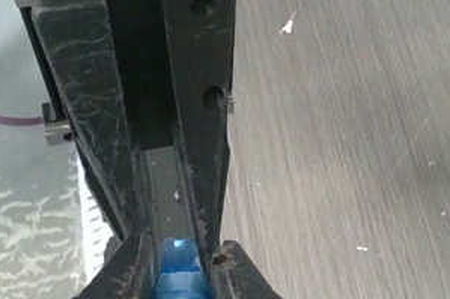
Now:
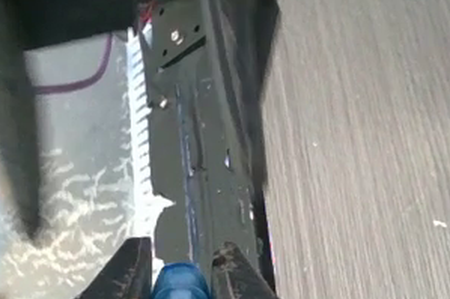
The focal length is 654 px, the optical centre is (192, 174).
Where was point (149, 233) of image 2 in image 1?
[99, 255]
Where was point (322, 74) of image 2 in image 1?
[265, 128]
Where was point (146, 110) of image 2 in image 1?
hidden
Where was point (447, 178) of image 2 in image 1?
[368, 214]
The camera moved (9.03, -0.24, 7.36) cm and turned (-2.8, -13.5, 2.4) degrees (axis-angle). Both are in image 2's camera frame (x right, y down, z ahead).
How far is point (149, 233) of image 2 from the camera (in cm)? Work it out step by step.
Match in image 1: (99, 255)
Lens distortion: small
Without the rotation = (99, 255) rotated by (2.8, 13.5, -2.4) degrees = (257, 223)
Disparity in x = 257 - 149 = 108 px
Pixels from centre = 257 - 192 = 65 px
Depth = (focal length * move right - pixels from centre * move ahead) / disparity = (654 * 9.03 - 65 * 7.36) / 108 = (5905.62 - 478.4) / 108 = 5427.22 / 108 = 50.3 cm
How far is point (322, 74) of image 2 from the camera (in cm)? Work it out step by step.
Match in image 1: (265, 128)
Lens distortion: small
Without the rotation = (265, 128) rotated by (2.8, 13.5, -2.4) degrees = (426, 85)
Disparity in x = 426 - 322 = 104 px
Pixels from centre = 426 - 192 = 234 px
Depth = (focal length * move right - pixels from centre * move ahead) / disparity = (654 * 9.03 - 234 * 7.36) / 104 = (5905.62 - 1722.24) / 104 = 4183.38 / 104 = 40.2 cm
